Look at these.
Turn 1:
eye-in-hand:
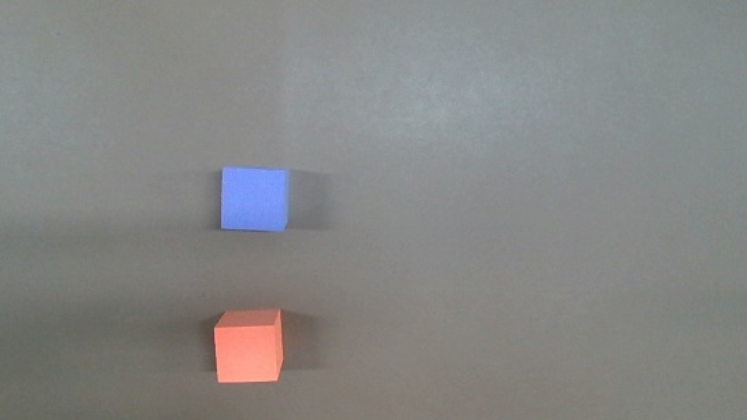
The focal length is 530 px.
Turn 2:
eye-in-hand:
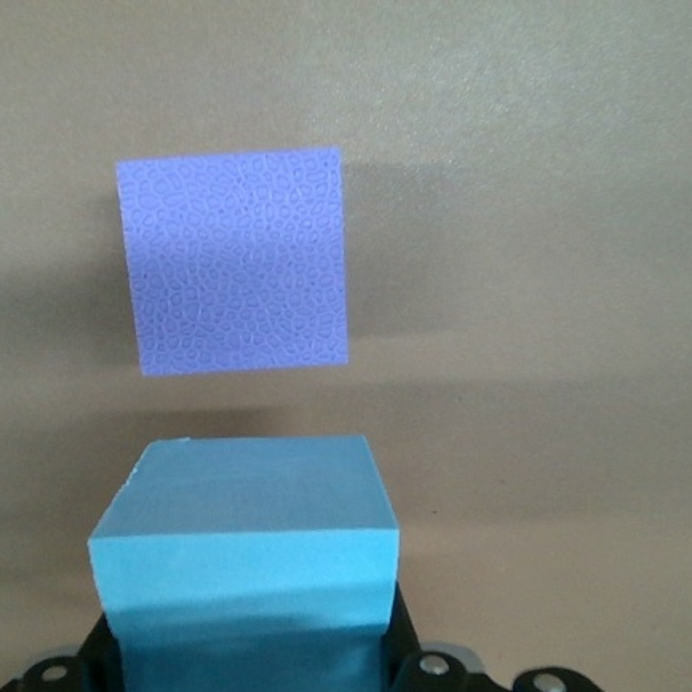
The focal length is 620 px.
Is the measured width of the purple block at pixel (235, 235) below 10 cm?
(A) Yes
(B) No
(A)
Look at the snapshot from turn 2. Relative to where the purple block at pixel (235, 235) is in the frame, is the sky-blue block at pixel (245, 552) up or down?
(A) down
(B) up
(A)
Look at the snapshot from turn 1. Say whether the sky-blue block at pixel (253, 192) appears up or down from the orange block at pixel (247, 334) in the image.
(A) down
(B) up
(B)
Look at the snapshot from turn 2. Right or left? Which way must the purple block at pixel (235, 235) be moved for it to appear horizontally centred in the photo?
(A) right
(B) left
(A)
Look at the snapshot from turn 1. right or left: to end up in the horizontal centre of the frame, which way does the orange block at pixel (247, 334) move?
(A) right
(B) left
(A)
